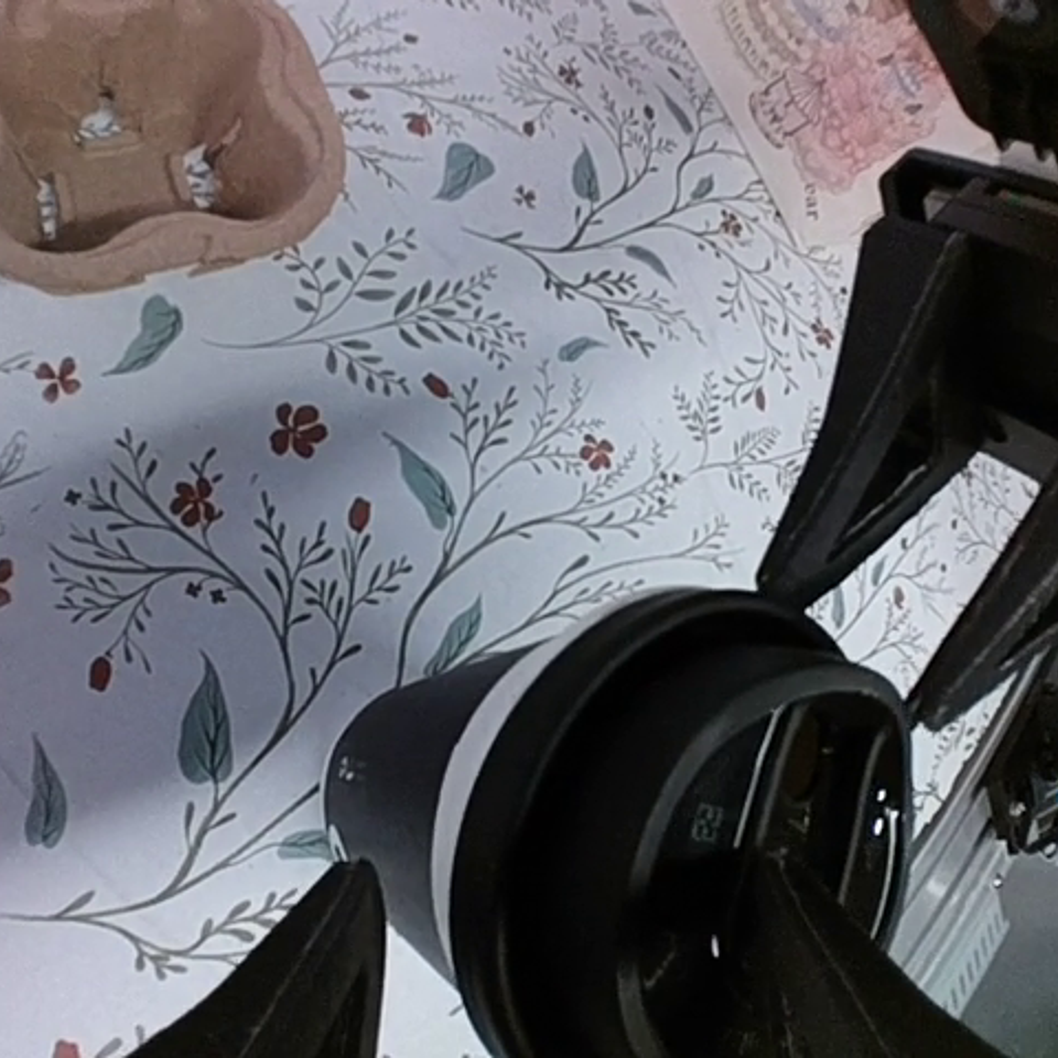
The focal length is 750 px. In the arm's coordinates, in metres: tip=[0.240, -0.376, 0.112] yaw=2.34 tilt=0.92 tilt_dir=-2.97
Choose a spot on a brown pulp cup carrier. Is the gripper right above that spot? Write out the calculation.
Brown pulp cup carrier: pixel (122, 142)
Where the gripper would land: (567, 898)
Error right in the image ≈ -0.085 m
Error up in the image ≈ 0.178 m
Image right, in the arm's axes = (cos(yaw), sin(yaw)) = (cos(2.34), sin(2.34)) = (-0.696, 0.718)
Image up, in the arm's axes = (-sin(yaw), cos(yaw)) = (-0.718, -0.696)
Move = error right × image right + error up × image up = -0.085 × (-0.696, 0.718) + 0.178 × (-0.718, -0.696) = (-0.069, -0.185) m
Goal = tip + move = (0.240, -0.376) + (-0.069, -0.185) = (0.171, -0.561) m
Distance to move = √((-0.069)² + (-0.185)²) = 0.197 m
Lined up (within 0.02 m)? 0.197 ≥ 0.02, so no
